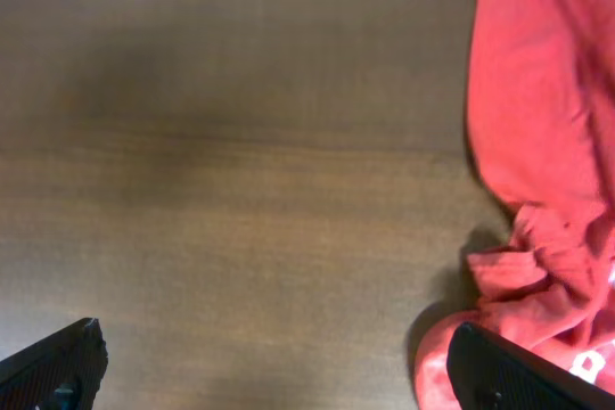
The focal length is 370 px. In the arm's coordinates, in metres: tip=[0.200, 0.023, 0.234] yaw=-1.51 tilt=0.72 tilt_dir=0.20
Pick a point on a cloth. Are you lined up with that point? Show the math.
Cloth: at (557, 91)
Going straight down, the gripper lands at: (310, 318)
Error right in the image ≈ 0.240 m
Error up in the image ≈ 0.213 m
Image right, in the arm's axes = (cos(yaw), sin(yaw)) = (cos(-1.51), sin(-1.51)) = (0.061, -0.998)
Image up, in the arm's axes = (-sin(yaw), cos(yaw)) = (0.998, 0.061)
Move = error right × image right + error up × image up = 0.240 × (0.061, -0.998) + 0.213 × (0.998, 0.061) = (0.227, -0.227) m
Goal = tip + move = (0.200, 0.023) + (0.227, -0.227) = (0.427, -0.204) m
Distance to move = √(0.227² + (-0.227)²) = 0.321 m
Lined up (within 0.02 m)? 0.321 ≥ 0.02, so no
